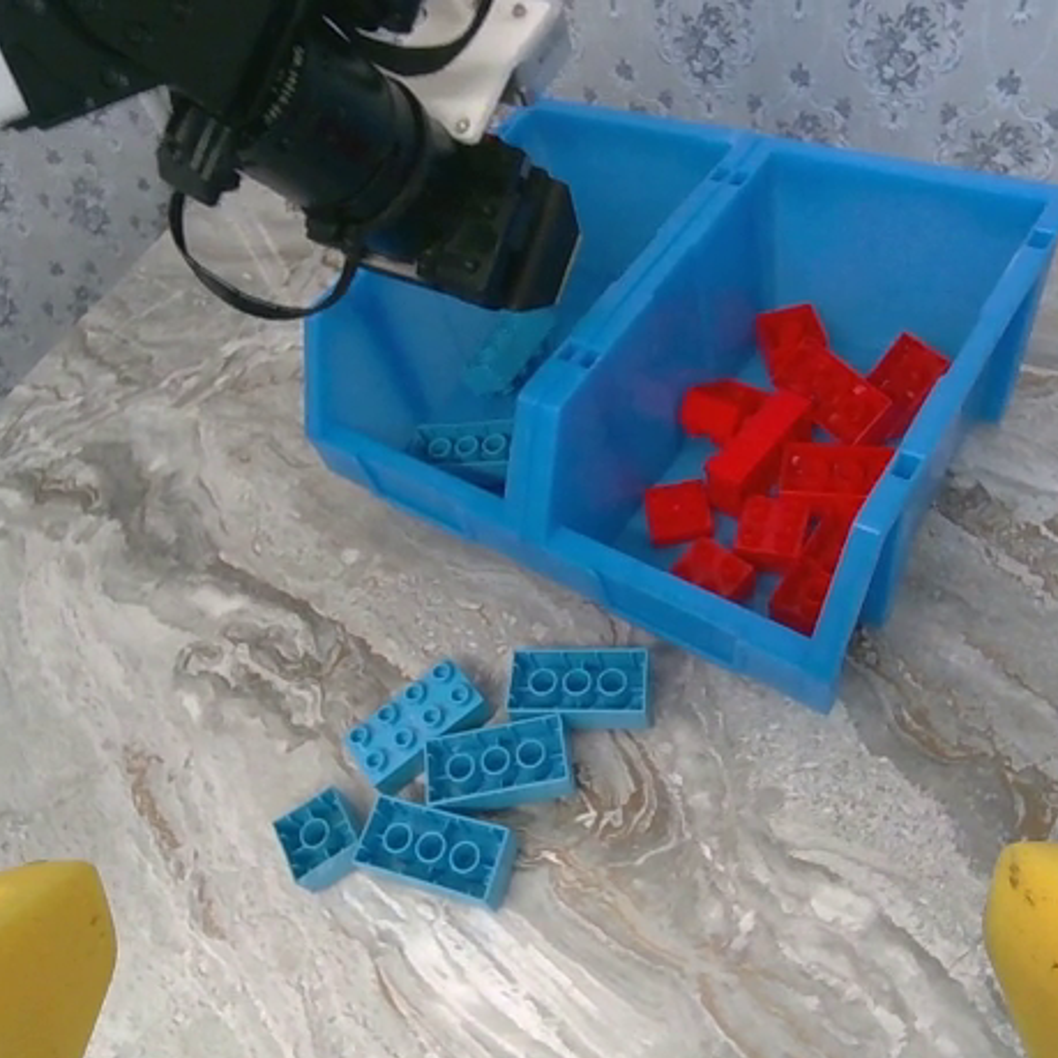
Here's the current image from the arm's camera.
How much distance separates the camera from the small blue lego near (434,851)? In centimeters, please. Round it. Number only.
39
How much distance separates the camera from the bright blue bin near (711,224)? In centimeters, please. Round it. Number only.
43
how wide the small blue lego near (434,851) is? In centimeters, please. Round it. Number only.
3
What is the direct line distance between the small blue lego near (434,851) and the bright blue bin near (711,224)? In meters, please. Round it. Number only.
0.32
